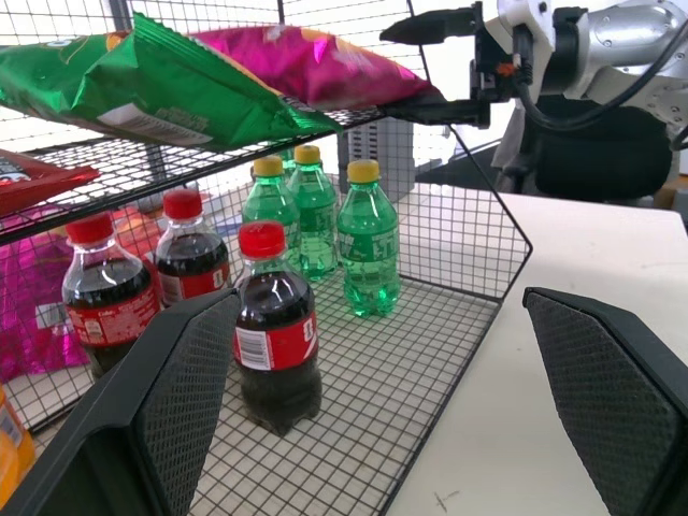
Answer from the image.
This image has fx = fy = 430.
(1) Please report the distance between the lens and the spot at pixel 251,354. Reply in plain English.
Solution: The depth is 272 mm.
(2) Do you think the spot at pixel 367,367 or the spot at pixel 636,68 is closer to the camera? Reply in plain English.
Solution: The spot at pixel 636,68 is closer.
(3) The spot at pixel 290,348 — depth? Reply in plain English.
Solution: Around 273 mm.
(4) What depth does the camera see the spot at pixel 298,76 at? Reply in plain English.
Solution: Approximately 256 mm.
